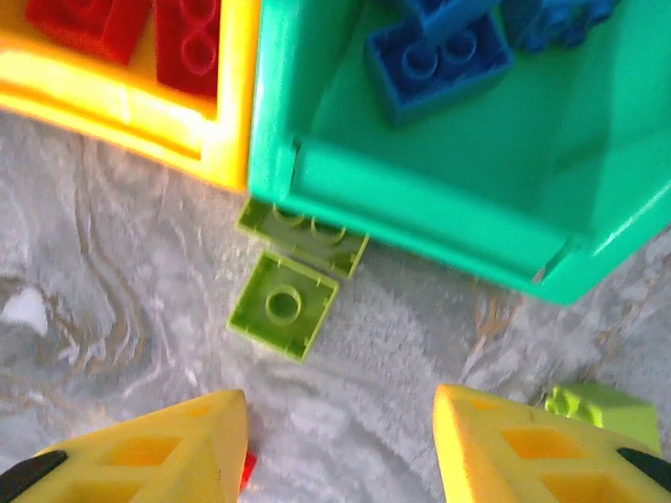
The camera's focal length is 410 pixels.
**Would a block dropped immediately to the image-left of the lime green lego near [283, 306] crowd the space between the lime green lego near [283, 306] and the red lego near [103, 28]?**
yes

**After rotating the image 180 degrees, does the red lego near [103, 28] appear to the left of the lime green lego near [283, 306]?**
no

